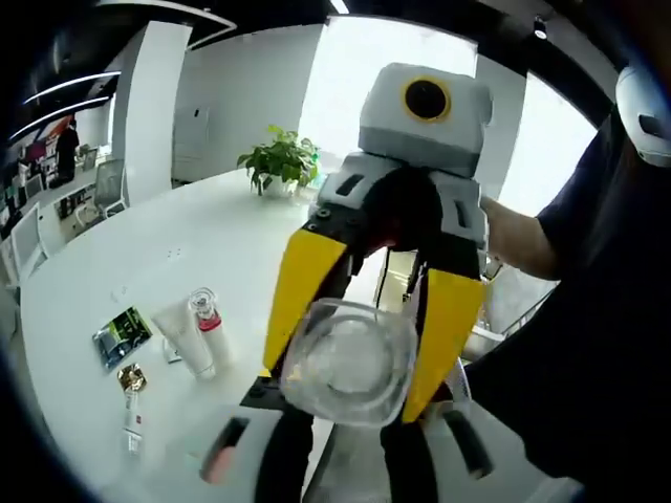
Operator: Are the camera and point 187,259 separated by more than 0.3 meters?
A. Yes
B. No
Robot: A.
